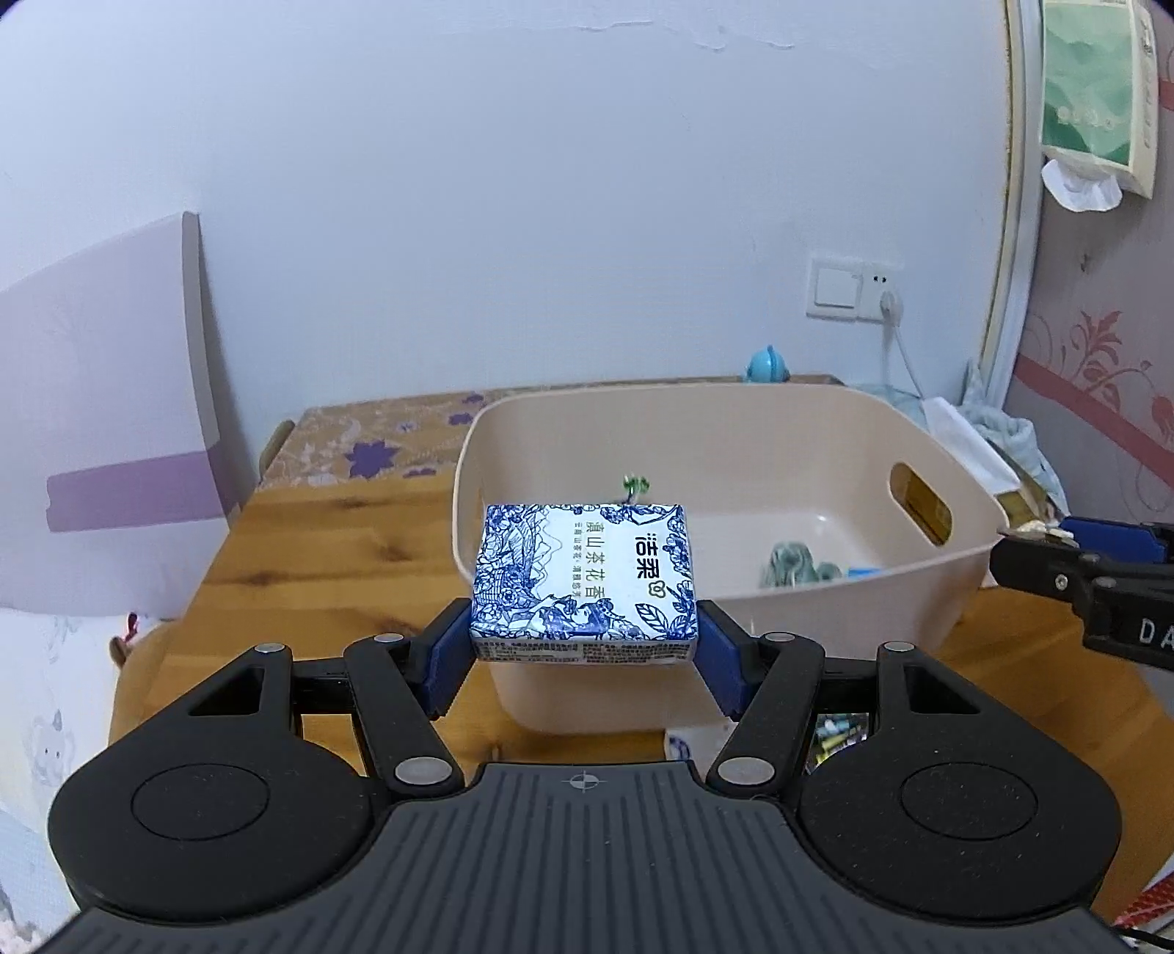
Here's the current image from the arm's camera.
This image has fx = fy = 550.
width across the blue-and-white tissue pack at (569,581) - 5.9 cm
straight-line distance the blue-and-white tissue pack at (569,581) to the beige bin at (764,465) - 30.8 cm
